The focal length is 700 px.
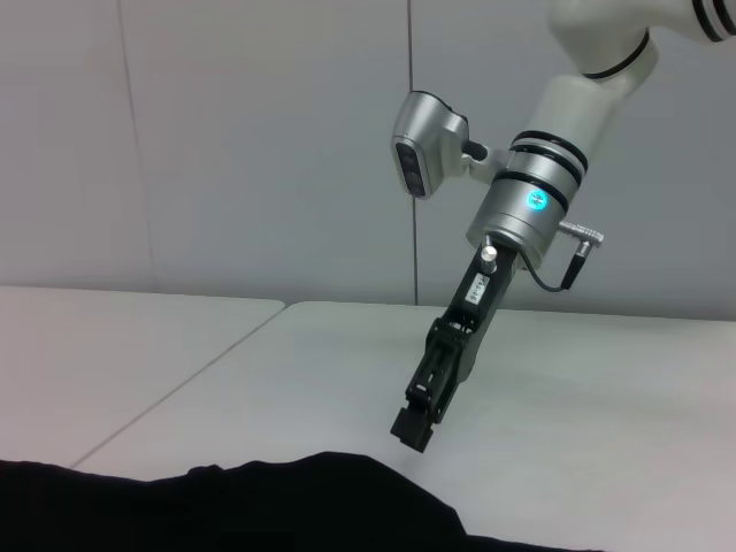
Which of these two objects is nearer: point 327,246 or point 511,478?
point 511,478

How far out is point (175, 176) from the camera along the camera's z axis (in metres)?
0.942

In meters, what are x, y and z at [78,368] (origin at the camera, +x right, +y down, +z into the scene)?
(-0.289, 0.091, 0.725)

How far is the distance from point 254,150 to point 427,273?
27.2 cm

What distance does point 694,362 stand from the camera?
0.664 metres

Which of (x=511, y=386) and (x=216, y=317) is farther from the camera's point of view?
(x=216, y=317)

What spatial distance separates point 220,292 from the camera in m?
0.976

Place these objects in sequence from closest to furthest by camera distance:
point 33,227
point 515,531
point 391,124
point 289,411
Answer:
point 515,531 < point 289,411 < point 391,124 < point 33,227

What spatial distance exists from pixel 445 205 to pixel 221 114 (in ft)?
1.014

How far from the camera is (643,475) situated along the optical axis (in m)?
0.485

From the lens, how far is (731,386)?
2.004 ft

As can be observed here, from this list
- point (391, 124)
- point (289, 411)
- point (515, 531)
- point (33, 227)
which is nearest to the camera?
point (515, 531)

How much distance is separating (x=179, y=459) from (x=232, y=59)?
0.531m

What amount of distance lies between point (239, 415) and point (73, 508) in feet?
0.540

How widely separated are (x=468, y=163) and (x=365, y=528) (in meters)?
0.276

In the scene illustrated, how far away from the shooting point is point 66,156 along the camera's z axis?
97.2cm

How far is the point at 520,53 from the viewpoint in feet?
2.570

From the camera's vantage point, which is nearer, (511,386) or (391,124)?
(511,386)

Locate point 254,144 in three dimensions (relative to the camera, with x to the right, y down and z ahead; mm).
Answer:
(-135, -174, 899)

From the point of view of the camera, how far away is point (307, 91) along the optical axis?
0.860 m

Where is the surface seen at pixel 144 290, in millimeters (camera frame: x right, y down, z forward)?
(-309, 15, 1006)

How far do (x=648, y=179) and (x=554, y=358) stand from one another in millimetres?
244

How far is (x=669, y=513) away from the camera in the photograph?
0.442 meters
